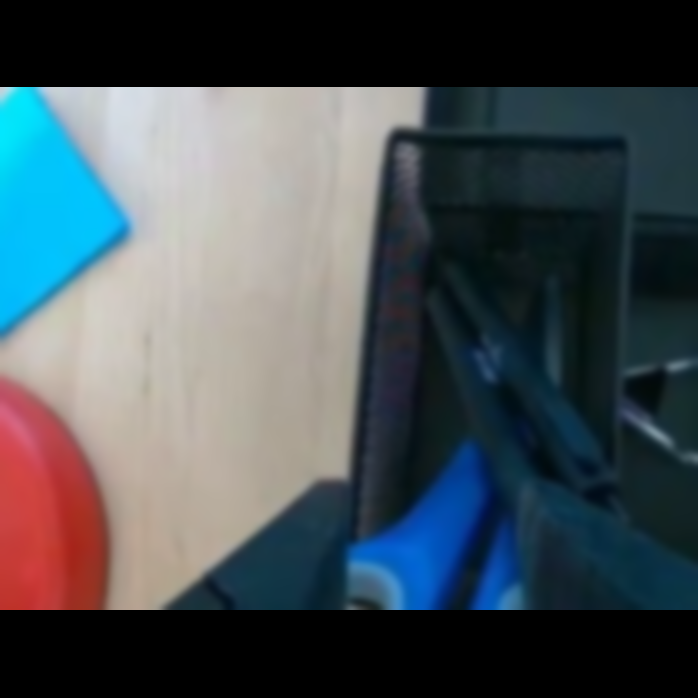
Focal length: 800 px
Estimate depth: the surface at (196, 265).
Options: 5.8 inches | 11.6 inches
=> 11.6 inches
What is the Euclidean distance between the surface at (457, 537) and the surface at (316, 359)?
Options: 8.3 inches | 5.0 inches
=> 5.0 inches
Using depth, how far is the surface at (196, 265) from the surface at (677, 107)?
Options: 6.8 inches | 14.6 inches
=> 6.8 inches
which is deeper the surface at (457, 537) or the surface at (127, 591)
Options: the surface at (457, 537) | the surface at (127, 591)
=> the surface at (127, 591)
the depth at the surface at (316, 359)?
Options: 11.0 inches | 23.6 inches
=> 11.0 inches
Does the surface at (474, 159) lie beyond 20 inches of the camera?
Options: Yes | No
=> No
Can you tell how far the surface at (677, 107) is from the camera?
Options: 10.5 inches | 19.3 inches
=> 10.5 inches
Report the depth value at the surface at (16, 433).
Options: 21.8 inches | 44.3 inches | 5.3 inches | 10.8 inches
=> 10.8 inches
